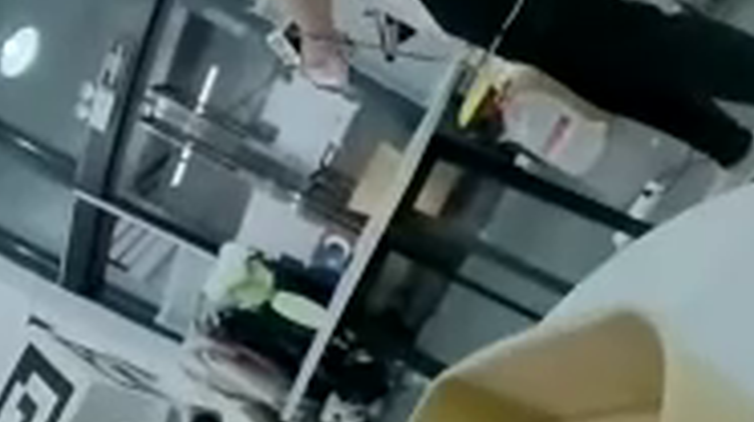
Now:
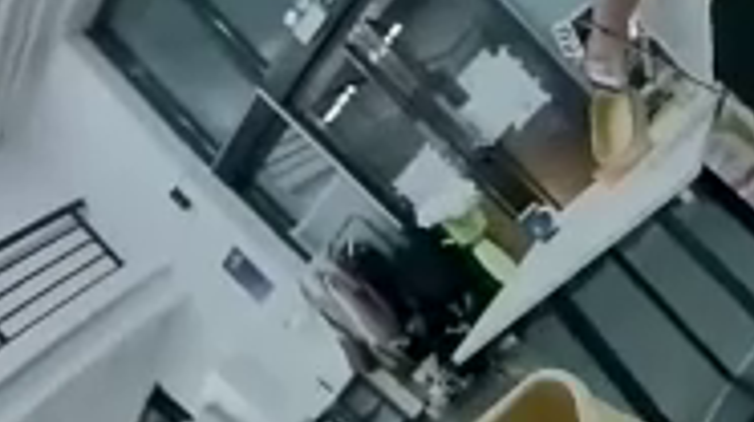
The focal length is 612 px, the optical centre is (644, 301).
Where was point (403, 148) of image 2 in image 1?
[234, 202]
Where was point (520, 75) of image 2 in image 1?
[320, 93]
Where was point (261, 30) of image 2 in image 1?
[60, 131]
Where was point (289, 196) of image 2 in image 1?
[143, 286]
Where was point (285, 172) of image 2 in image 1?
[132, 264]
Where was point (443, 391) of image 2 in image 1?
out of view
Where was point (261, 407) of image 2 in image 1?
out of view
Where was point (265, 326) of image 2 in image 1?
hidden
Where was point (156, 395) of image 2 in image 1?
out of view
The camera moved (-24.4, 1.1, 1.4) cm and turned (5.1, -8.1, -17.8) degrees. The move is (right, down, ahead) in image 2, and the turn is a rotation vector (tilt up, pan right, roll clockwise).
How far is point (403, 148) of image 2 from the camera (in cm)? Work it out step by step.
Match in image 1: (234, 202)
Lens distortion: too large to triangulate
Estimated depth ≈ 401.0 cm
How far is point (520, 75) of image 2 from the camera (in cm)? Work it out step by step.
Match in image 1: (320, 93)
Lens distortion: too large to triangulate
Estimated depth ≈ 374.4 cm
